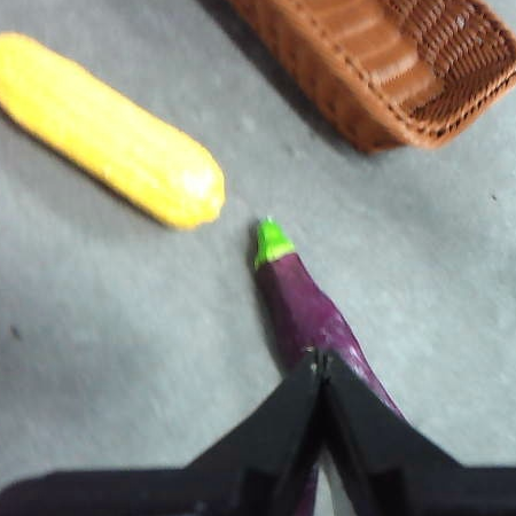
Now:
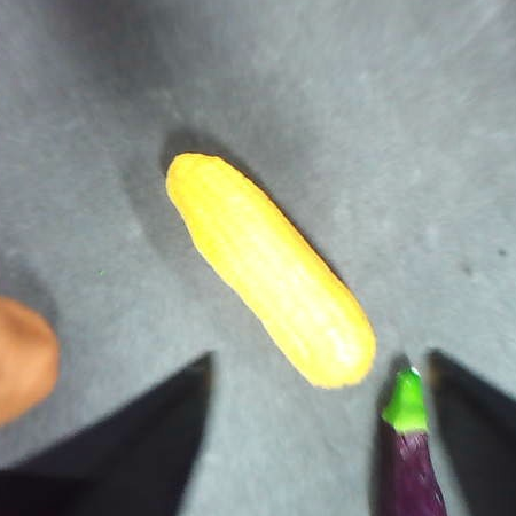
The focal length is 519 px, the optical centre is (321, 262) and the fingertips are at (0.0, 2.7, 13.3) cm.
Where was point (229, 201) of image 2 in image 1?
[42, 61]
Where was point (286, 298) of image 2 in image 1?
[122, 137]
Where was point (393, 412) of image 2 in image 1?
[263, 251]
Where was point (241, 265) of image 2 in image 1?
[67, 114]
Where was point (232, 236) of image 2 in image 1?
[52, 89]
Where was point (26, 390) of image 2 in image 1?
out of view
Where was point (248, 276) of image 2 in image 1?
[76, 123]
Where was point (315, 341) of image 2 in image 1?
[163, 166]
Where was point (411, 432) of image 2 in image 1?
[282, 256]
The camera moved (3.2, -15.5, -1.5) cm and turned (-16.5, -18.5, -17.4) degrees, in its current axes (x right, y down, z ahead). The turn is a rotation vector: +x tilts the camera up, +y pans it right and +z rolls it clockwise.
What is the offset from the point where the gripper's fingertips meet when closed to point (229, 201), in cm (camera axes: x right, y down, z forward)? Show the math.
Match in image 1: (42, 61)
Lens distortion: small
Corrected for the turn = (42, 61) rotated by (16.5, 18.5, 17.4) degrees = (298, -165)
Shift in y = -165 - 201 = -366 px
Pixels from centre = -165 - 262 = -427 px
Depth = (focal length × move down - pixels from centre × move ahead) / shift = (519 × (-15.5) - (-427) × (-1.5)) / (-366) = (-8044.5 - 640.5) / (-366) = -8685 / (-366) = 23.7 cm
Right of the camera = (x - centre x) × depth / focal length = (229 - 321) × 23.7 / 519 = -4.2 cm
Down from the camera = (y - centre y) × depth / focal length = (201 - 262) × 23.7 / 519 = -2.8 cm
Offset = (right, down, depth) - fingertips = (-4.2, -2.8, 23.7) - (0.0, 2.7, 13.3) = (-4.2, -5.5, 10.4) cm
Would closing now pinch that exact spot? no
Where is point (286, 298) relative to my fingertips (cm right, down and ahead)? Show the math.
Match in image 1: (122, 137)
Lens distortion: small
Corrected for the turn = (122, 137) rotated by (16.5, 18.5, 17.4) degrees = (356, -58)
Shift in y = -58 - 298 = -356 px
Pixels from centre = -58 - 262 = -320 px
Depth = (focal length × move down - pixels from centre × move ahead) / shift = (519 × (-15.5) - (-320) × (-1.5)) / (-356) = (-8044.5 - 480) / (-356) = -8524.5 / (-356) = 23.9 cm
Right of the camera = (x - centre x) × depth / focal length = (286 - 321) × 23.9 / 519 = -1.6 cm
Down from the camera = (y - centre y) × depth / focal length = (298 - 262) × 23.9 / 519 = 1.7 cm
Offset = (right, down, depth) - fingertips = (-1.6, 1.7, 23.9) - (0.0, 2.7, 13.3) = (-1.6, -1.0, 10.6) cm
Would closing now pinch that exact spot? no
